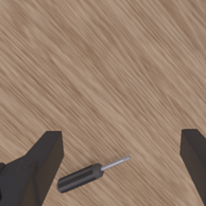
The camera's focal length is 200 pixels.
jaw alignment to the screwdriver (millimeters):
left: 47, down: 122
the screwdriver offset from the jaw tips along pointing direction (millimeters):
114
